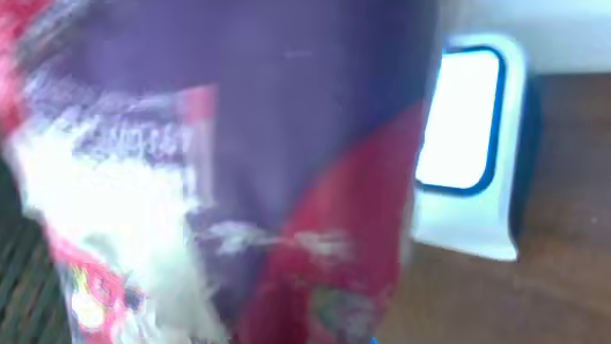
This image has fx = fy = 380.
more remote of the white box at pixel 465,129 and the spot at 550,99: The spot at 550,99
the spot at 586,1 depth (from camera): 23.1 centimetres
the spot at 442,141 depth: 23.4 centimetres
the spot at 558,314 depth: 22.1 centimetres
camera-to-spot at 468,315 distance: 25.0 centimetres
